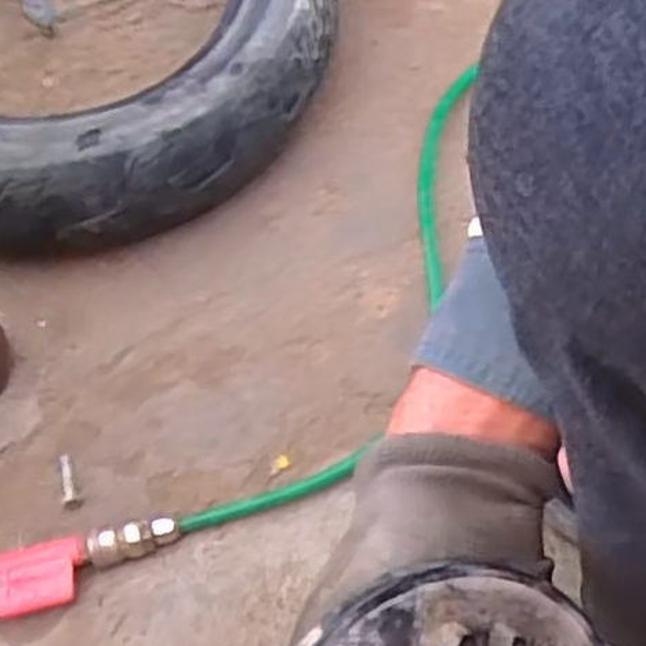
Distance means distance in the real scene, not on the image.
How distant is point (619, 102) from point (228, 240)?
506 millimetres

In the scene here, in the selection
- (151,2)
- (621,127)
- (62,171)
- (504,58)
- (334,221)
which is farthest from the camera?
(151,2)

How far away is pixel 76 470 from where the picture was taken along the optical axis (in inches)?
23.00

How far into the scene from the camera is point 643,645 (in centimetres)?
42.5

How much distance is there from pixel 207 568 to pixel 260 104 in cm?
29.5

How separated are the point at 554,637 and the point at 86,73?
23.64 inches

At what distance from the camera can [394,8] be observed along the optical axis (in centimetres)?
79.6

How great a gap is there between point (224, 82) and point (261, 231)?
9.8 centimetres

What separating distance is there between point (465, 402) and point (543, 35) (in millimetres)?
176

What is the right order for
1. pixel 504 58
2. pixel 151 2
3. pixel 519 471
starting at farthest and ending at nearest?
pixel 151 2, pixel 519 471, pixel 504 58

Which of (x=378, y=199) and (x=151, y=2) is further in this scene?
(x=151, y=2)

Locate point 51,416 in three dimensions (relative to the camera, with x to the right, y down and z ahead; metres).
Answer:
(-0.167, 0.058, 0.608)

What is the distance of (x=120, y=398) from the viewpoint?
61.5 cm

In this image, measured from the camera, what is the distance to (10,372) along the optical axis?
0.622m

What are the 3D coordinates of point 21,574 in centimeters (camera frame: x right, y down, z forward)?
(-16.4, 13.7, 52.8)

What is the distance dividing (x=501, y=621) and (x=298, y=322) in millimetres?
352

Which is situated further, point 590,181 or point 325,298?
point 325,298

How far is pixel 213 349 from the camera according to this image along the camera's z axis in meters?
0.631

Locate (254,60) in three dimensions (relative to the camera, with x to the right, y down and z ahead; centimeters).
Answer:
(-4.4, -16.8, 65.5)

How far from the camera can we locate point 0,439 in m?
0.600

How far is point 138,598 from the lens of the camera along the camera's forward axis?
0.542 meters

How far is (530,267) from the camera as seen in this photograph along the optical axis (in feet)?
0.699

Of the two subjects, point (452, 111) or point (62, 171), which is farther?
point (452, 111)
